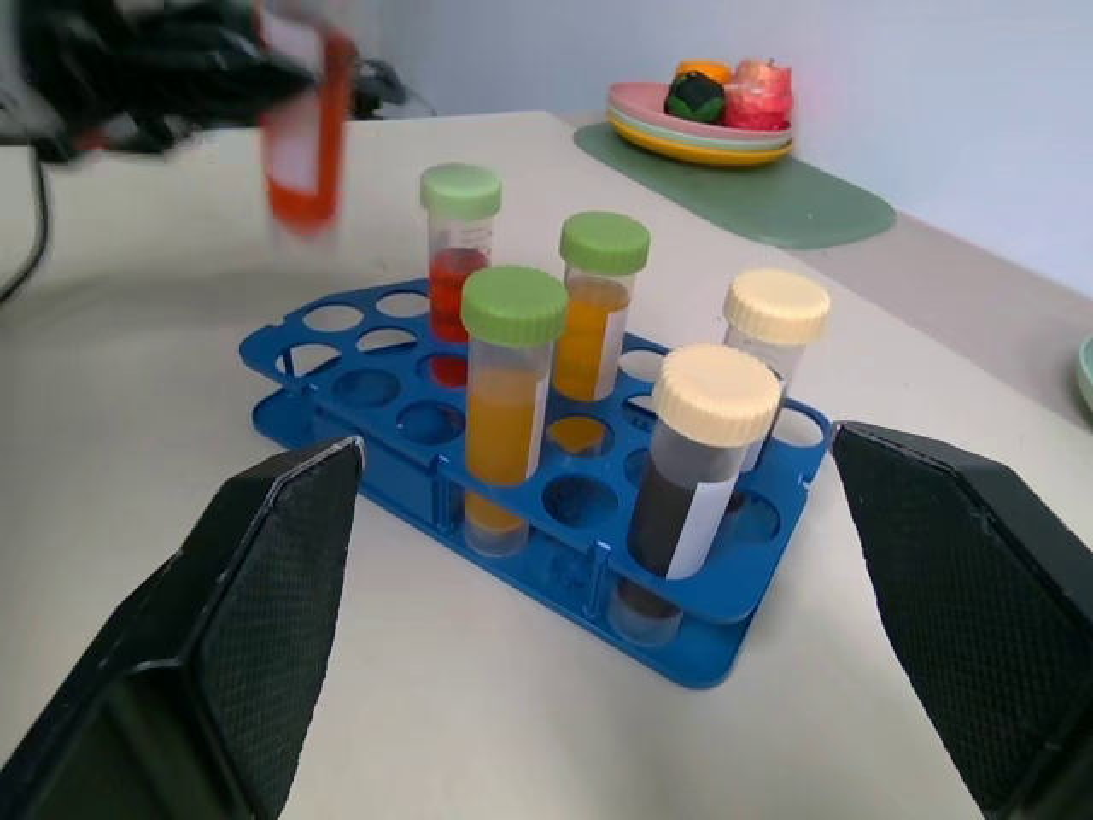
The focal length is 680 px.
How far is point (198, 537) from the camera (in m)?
0.067
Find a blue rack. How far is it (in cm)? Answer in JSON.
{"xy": [381, 393], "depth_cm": 29.6}
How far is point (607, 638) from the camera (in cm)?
25.3
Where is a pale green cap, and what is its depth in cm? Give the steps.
Position in the image: (514, 306)
Edge pixels: (461, 307), (566, 307)
Size in pixels = 566 - 461 = 105 px
True size ~ 3.2 cm
Depth = focal length * true size / size in pixels = 680 * 3.2 / 105 = 20.7 cm
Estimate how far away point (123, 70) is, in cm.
21.6
